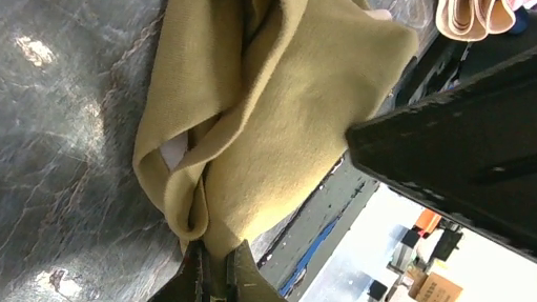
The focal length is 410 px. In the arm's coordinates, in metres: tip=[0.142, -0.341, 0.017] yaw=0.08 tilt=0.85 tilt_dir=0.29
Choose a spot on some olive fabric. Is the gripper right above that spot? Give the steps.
Olive fabric: at (273, 58)
Where the gripper would land: (194, 226)
Offset right in the image ≈ 0.012 m
Offset up in the image ≈ 0.068 m
Image right, in the arm's axes = (cos(yaw), sin(yaw)) = (cos(0.08), sin(0.08)) = (0.997, 0.080)
Image up, in the arm's axes = (-sin(yaw), cos(yaw)) = (-0.080, 0.997)
Move = offset right · image right + offset up · image up = 0.012 · (0.997, 0.080) + 0.068 · (-0.080, 0.997) = (0.007, 0.069) m
Goal = tip + move = (0.142, -0.341) + (0.007, 0.069) = (0.149, -0.272) m
Distance to move = √(0.007² + 0.069²) = 0.069 m
Lined up (within 0.02 m)? 0.069 ≥ 0.02, so no
